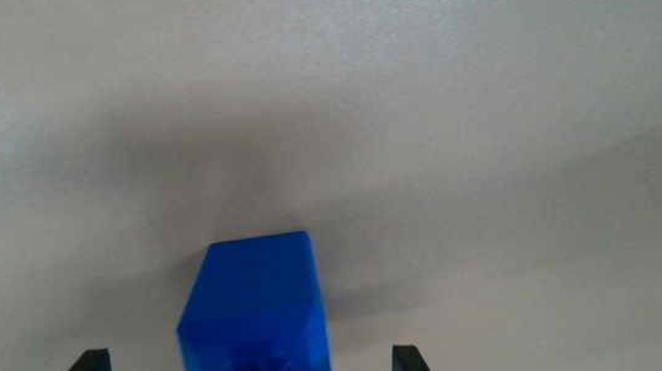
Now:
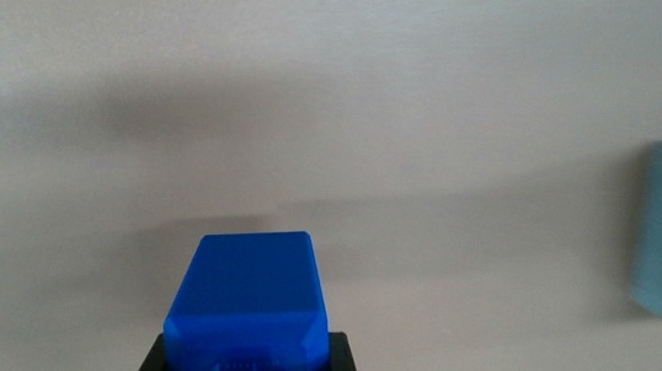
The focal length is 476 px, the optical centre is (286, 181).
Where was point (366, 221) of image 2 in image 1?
[427, 231]
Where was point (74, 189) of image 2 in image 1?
[96, 245]
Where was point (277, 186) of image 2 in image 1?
[320, 206]
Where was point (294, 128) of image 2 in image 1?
[329, 138]
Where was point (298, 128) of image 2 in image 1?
[334, 137]
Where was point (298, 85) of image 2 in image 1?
[326, 88]
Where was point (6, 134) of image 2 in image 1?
[14, 196]
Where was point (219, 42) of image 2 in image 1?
[230, 55]
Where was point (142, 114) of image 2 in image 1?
[157, 151]
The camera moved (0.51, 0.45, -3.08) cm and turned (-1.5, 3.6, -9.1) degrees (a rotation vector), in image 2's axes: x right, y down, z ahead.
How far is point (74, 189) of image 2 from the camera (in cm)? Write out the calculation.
Match in image 1: (96, 245)
Lens distortion: small
Without the rotation = (96, 245) rotated by (1.5, -3.6, 9.1) degrees = (54, 200)
Parallax in x = 54 − 74 = -20 px
Pixels from centre = 54 − 286 = -232 px
Depth = (focal length × move right − pixels from centre × move ahead) ÷ parallax = (476 × 0.51 − (-232) × (-3.08)) ÷ (-20) = (242.76 − 714.56) ÷ (-20) = -471.8 ÷ (-20) = 23.6 cm
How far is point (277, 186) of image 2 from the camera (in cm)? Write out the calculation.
Match in image 1: (320, 206)
Lens distortion: small
Without the rotation = (320, 206) rotated by (1.5, -3.6, 9.1) degrees = (287, 196)
Parallax in x = 287 − 277 = 10 px
Pixels from centre = 287 − 286 = 1 px
Depth = (focal length × move right − pixels from centre × move ahead) ÷ parallax = (476 × 0.51 − 1 × (-3.08)) ÷ 10 = (242.76 − (-3.08)) ÷ 10 = 245.84 ÷ 10 = 24.6 cm
